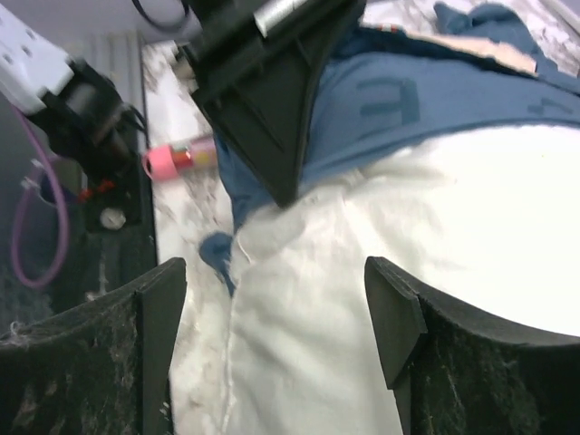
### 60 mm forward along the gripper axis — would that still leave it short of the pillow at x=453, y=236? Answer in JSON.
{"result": false}

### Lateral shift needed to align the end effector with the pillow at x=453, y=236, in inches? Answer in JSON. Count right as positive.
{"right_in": 3.7}

